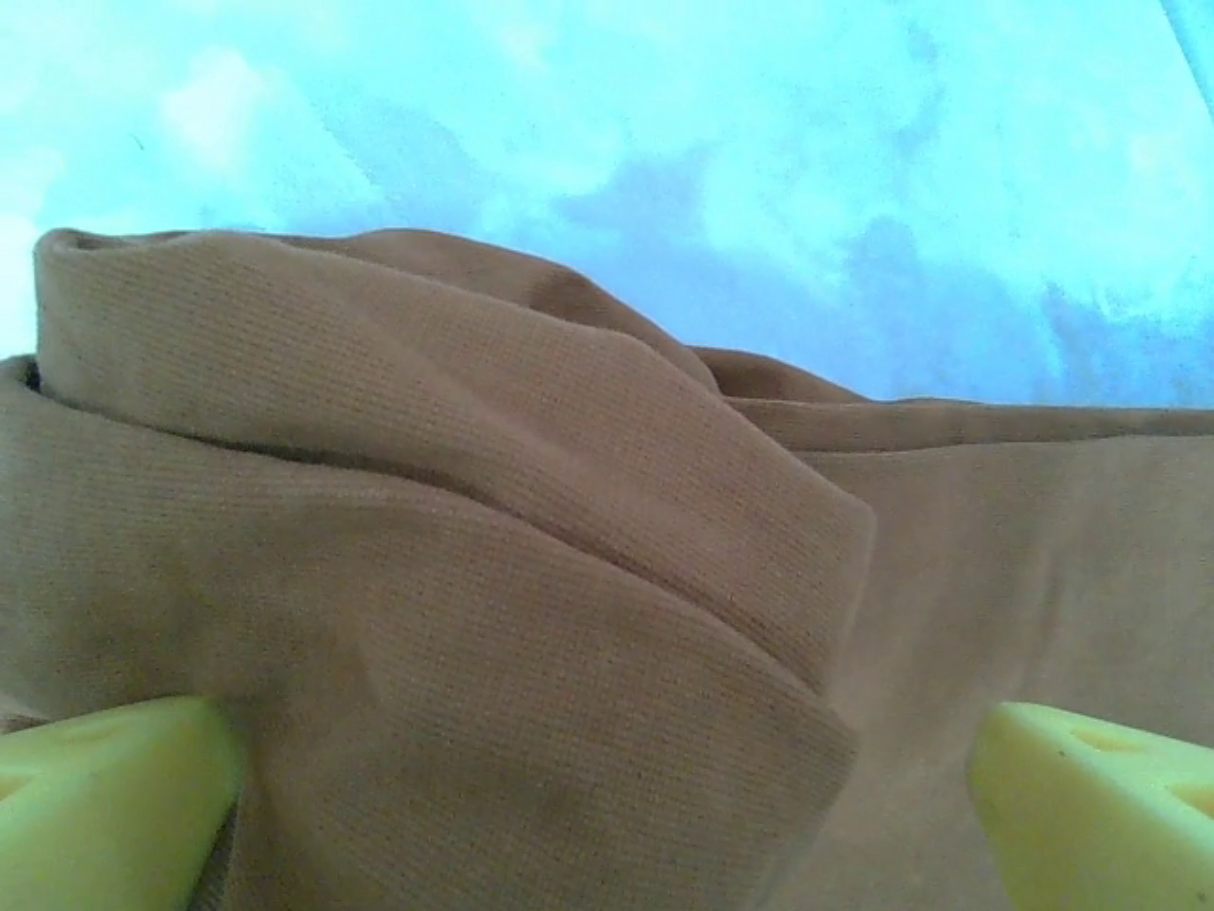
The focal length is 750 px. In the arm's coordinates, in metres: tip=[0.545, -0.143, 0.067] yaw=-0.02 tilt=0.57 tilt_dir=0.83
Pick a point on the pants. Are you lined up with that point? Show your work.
Pants: pixel (571, 629)
Going straight down, the gripper lands at: (600, 734)
Gap right in the image ≈ -0.007 m
Gap up in the image ≈ 0.017 m
Image right, in the arm's axes = (cos(yaw), sin(yaw)) = (cos(-0.02), sin(-0.02)) = (1.000, -0.020)
Image up, in the arm's axes = (-sin(yaw), cos(yaw)) = (0.020, 1.000)
Move = gap right × image right + gap up × image up = -0.007 × (1.000, -0.020) + 0.017 × (0.020, 1.000) = (-0.007, 0.017) m
New position = tip + move = (0.545, -0.143) + (-0.007, 0.017) = (0.538, -0.126) m
Distance to move = √((-0.007)² + 0.017²) = 0.018 m
Lined up (within 0.02 m)? 0.018 < 0.02, so yes
